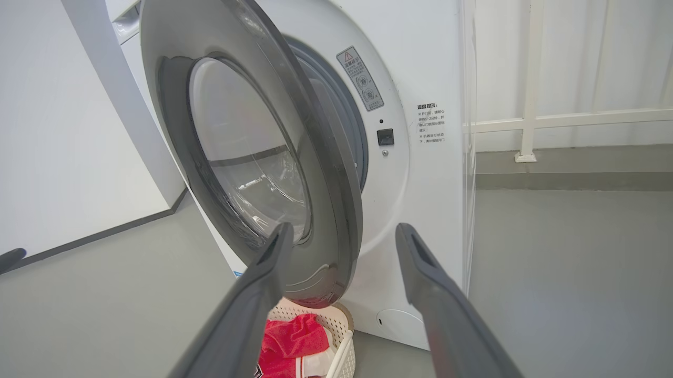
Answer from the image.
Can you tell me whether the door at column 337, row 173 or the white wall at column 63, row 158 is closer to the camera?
The door
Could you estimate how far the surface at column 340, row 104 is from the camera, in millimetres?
About 342 millimeters
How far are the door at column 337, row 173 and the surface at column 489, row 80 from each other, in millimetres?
About 988 millimeters
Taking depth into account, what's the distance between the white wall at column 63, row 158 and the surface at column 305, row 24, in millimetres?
About 1720 millimeters
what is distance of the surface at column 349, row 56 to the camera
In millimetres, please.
About 314 millimeters
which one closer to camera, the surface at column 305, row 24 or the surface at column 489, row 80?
The surface at column 305, row 24
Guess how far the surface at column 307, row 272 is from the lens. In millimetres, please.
About 329 millimeters
